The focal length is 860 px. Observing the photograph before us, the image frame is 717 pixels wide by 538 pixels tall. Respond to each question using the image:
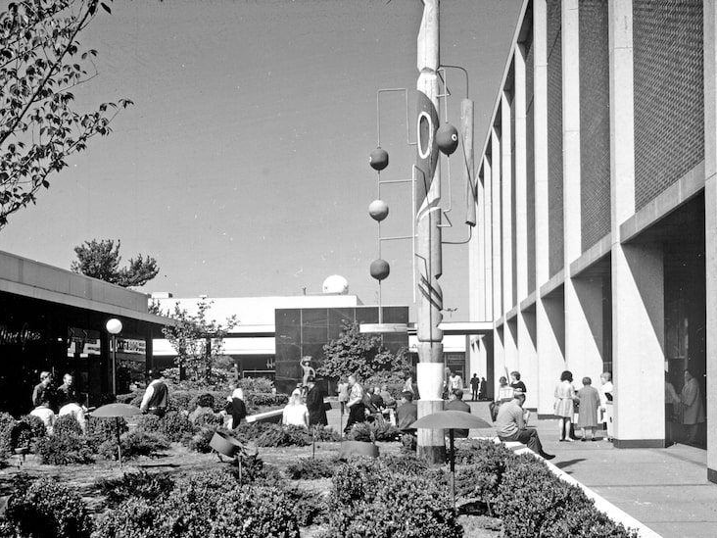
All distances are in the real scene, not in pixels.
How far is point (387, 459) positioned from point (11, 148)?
6587 mm

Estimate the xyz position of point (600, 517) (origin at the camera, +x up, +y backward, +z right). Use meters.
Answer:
(-2.04, -7.00, 1.98)

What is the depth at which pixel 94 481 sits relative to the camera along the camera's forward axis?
41.6 feet

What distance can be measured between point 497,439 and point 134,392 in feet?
77.0

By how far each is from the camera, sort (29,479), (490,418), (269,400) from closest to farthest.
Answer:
(29,479)
(490,418)
(269,400)

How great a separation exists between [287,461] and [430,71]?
7.30 m

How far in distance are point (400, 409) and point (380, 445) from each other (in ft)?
3.89

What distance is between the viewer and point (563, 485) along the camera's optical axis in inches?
337

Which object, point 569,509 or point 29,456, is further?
point 29,456

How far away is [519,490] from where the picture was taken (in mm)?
8197

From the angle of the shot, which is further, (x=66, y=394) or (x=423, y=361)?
(x=66, y=394)

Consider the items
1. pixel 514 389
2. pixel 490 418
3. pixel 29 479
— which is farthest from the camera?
pixel 490 418

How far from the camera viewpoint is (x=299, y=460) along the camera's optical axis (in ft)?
47.1

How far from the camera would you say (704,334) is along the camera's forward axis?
2507 centimetres

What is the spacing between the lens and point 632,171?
17.8 meters

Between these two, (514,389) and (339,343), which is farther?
(339,343)

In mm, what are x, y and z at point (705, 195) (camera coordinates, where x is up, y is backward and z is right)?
(1065, -12404, 5035)

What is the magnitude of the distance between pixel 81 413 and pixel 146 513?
11053mm

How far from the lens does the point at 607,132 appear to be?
20.0 m

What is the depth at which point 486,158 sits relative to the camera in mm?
51540

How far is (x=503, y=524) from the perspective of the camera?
325 inches

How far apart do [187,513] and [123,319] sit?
101 ft

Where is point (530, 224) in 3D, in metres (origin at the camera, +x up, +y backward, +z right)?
(1.73, -33.57, 6.75)
